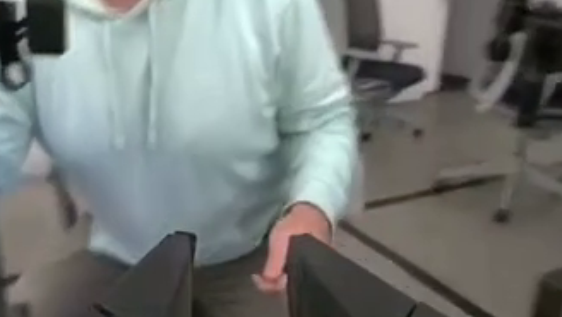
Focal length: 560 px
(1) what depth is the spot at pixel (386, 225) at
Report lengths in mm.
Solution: Approx. 2652 mm.
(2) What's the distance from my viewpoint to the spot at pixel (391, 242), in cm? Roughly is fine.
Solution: Approx. 249 cm.
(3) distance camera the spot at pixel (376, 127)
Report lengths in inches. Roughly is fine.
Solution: Approx. 163 in.
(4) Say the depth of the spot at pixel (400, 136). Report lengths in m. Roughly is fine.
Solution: Approx. 3.95 m.
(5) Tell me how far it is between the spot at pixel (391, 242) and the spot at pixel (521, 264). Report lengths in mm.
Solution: Approx. 501 mm.
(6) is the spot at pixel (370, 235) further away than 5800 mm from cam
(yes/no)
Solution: No.
